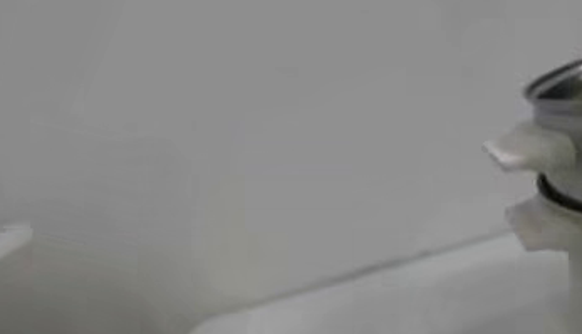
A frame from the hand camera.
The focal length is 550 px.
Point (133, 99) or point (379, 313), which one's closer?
I'd say point (379, 313).
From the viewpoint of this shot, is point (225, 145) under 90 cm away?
Yes
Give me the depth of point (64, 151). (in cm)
Roughly 74.3 cm.
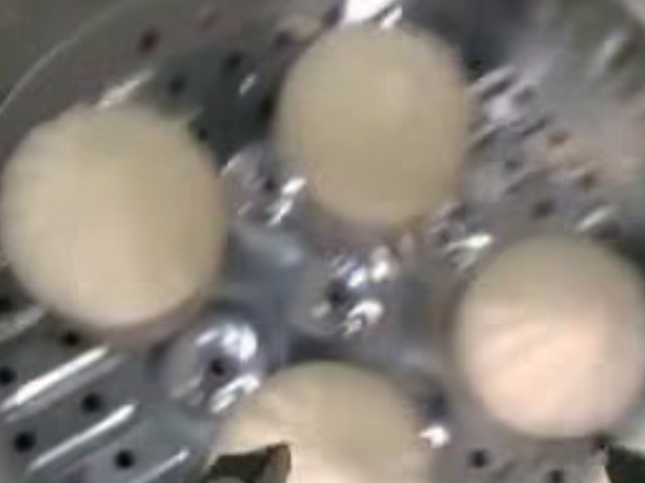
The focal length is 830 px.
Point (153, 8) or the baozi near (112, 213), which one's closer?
I'd say the baozi near (112, 213).
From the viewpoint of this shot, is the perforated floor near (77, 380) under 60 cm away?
Yes
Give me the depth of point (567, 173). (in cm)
Roughly 32.4 cm.
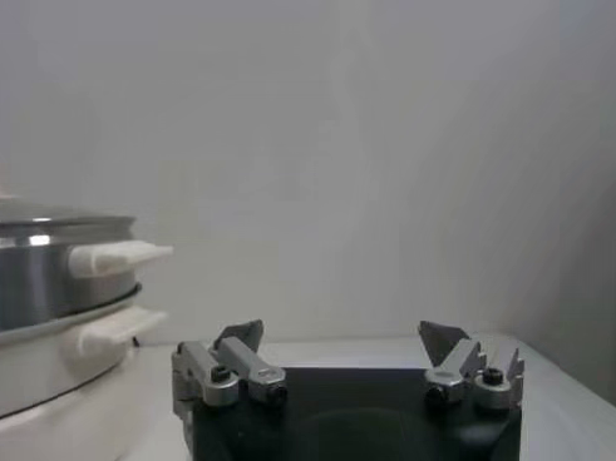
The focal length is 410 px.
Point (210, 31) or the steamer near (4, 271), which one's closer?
I'd say the steamer near (4, 271).
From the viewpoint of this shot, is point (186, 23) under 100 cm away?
Yes
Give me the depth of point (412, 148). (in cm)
Roughly 67.5 cm.
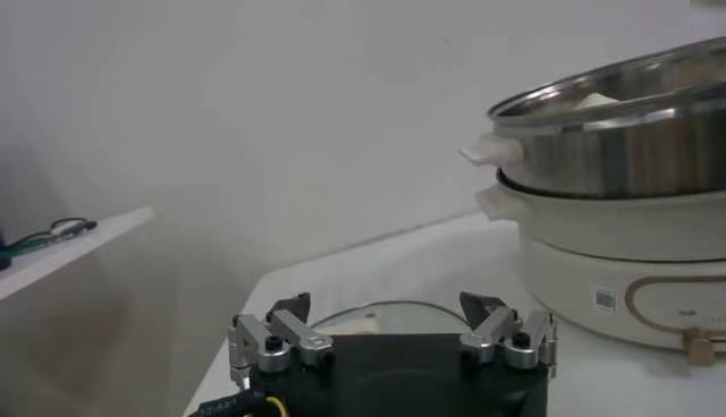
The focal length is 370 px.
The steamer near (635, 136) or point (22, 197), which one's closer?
I'd say the steamer near (635, 136).
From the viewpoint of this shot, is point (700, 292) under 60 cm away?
Yes
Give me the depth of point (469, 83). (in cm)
Roughly 67.5 cm.
